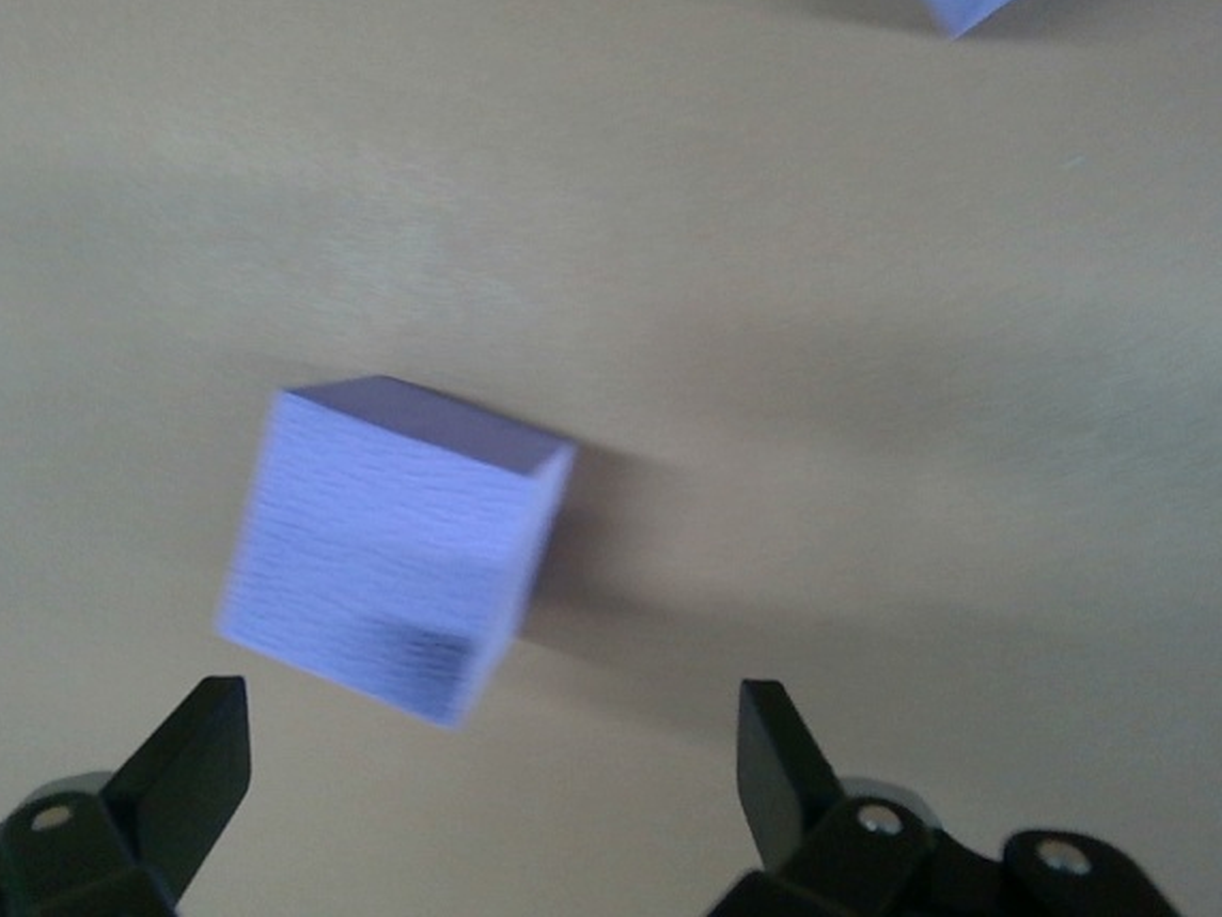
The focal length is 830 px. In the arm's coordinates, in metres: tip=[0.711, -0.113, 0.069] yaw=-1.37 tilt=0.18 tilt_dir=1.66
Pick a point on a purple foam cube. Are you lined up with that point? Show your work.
Purple foam cube: at (394, 548)
Where the gripper would land: (556, 613)
Offset right in the picture ≈ -0.024 m
Offset up in the picture ≈ 0.032 m
Picture right, in the arm's axes = (cos(yaw), sin(yaw)) = (cos(-1.37), sin(-1.37)) = (0.199, -0.980)
Picture up, in the arm's axes = (-sin(yaw), cos(yaw)) = (0.980, 0.199)
Move = offset right * picture right + offset up * picture up = -0.024 * (0.199, -0.980) + 0.032 * (0.980, 0.199) = (0.027, 0.030) m
Target = tip + move = (0.711, -0.113) + (0.027, 0.030) = (0.738, -0.083) m
Length of the move = sqrt(0.027^2 + 0.030^2) = 0.040 m
Lined up (within 0.02 m)? 0.040 >= 0.02, so no
